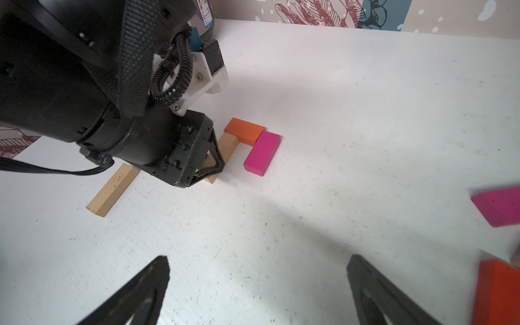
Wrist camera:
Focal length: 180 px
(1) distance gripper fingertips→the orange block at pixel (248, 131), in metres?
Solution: 0.203 m
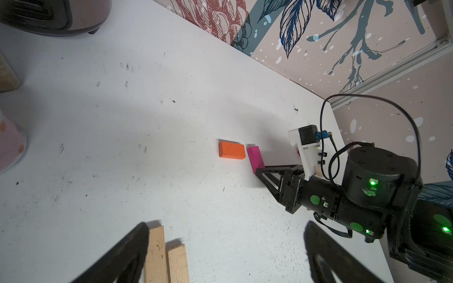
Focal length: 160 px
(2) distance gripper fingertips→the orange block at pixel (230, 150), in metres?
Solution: 0.242 m
